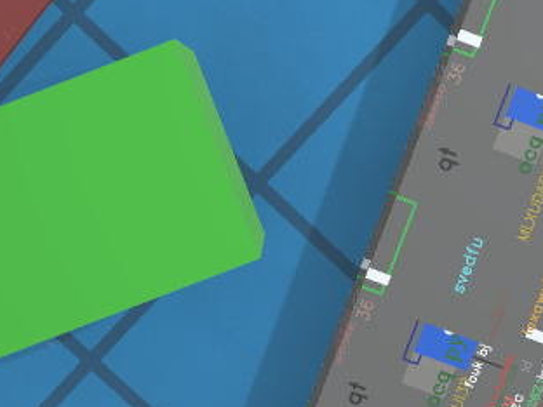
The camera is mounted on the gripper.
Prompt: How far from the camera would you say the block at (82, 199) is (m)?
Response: 0.148 m

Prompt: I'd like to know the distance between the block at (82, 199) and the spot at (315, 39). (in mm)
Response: 60 mm

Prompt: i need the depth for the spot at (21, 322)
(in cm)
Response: 15.1 cm

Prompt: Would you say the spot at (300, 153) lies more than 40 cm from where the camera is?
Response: no

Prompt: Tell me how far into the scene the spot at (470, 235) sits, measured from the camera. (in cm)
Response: 16.5 cm

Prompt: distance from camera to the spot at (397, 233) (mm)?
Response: 165 mm

